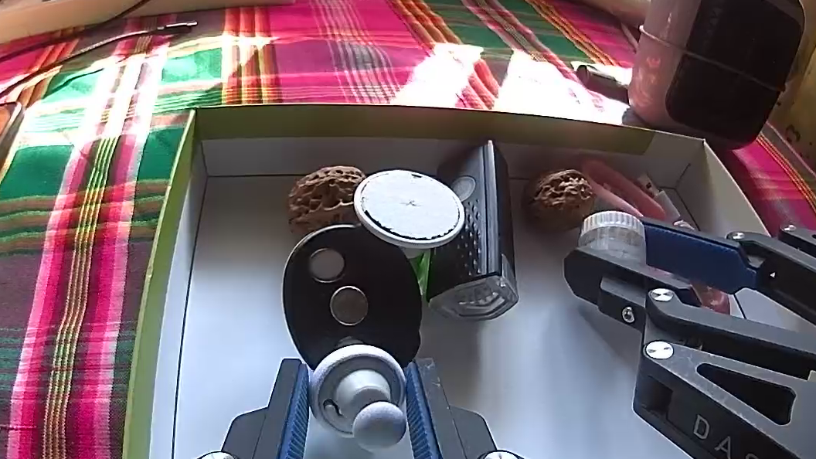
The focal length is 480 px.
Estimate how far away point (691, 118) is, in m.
0.236
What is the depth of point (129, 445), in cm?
8.7
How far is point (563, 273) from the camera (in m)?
0.173
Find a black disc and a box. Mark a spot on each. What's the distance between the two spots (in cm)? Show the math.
Black disc: at (349, 286), depth ≈ 12.9 cm
Box: at (547, 369), depth ≈ 14.7 cm
Offset in the image plane ≈ 7.2 cm
Depth offset = 14.7 − 12.9 = 1.8 cm
Straight-line distance = √(offset in the image plane² + depth offset²) = √(7.2² + 1.8²) = 7.4 cm
